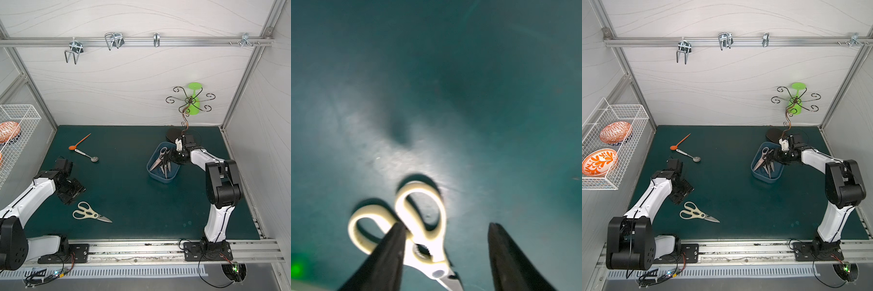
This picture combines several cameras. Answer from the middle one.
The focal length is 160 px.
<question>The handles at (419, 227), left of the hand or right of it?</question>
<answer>My answer: left.</answer>
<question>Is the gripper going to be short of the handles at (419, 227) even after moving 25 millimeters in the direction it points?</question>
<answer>yes</answer>
